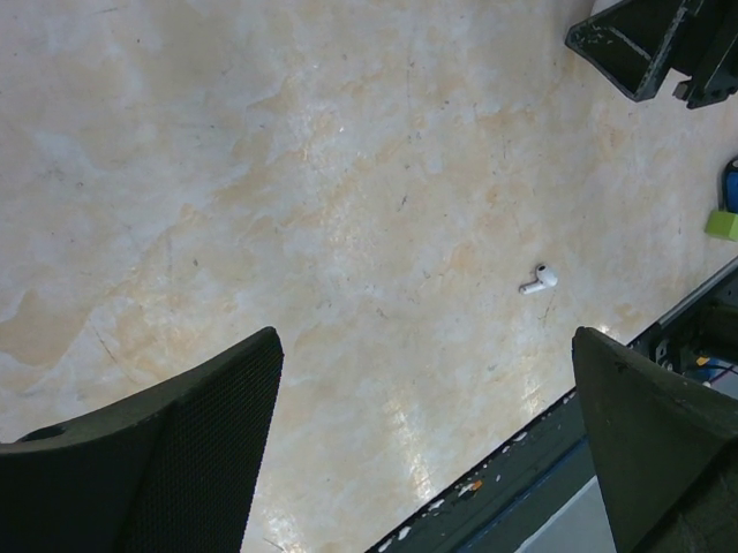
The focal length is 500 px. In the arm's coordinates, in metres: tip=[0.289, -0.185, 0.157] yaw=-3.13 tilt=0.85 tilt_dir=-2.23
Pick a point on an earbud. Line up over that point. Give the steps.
Earbud: pixel (547, 279)
Going straight down, the gripper lands at: (271, 260)
Offset right in the picture ≈ 0.207 m
Offset up in the picture ≈ -0.038 m
Picture right, in the arm's axes = (cos(yaw), sin(yaw)) = (cos(-3.13), sin(-3.13)) = (-1.000, -0.012)
Picture up, in the arm's axes = (-sin(yaw), cos(yaw)) = (0.012, -1.000)
Move = offset right * picture right + offset up * picture up = 0.207 * (-1.000, -0.012) + (-0.038) * (0.012, -1.000) = (-0.207, 0.036) m
Goal = tip + move = (0.289, -0.185) + (-0.207, 0.036) = (0.082, -0.149) m
Distance to move = sqrt((-0.207)^2 + 0.036^2) = 0.210 m
Lined up to begin with (within 0.02 m)? 0.210 >= 0.02, so no
